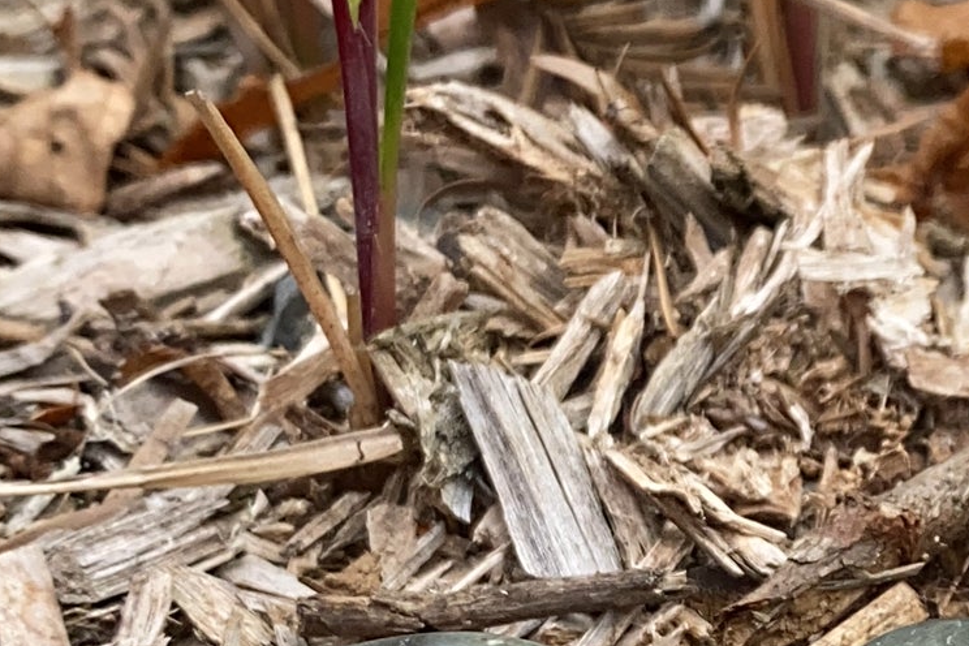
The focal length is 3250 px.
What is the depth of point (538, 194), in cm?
26.6
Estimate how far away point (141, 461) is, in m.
0.25
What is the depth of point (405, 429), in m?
0.24
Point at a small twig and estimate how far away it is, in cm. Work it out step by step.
Position in the image: (478, 606)
Edges: (304, 623), (670, 586)
Size in the image = sqrt((670 - 304)^2 + (623 - 586)^2) = 368 px
Real size ≈ 2.5 cm
Distance from the camera = focal length * real size / size in the image = 3250 * 2.5 / 368 = 22.1 cm
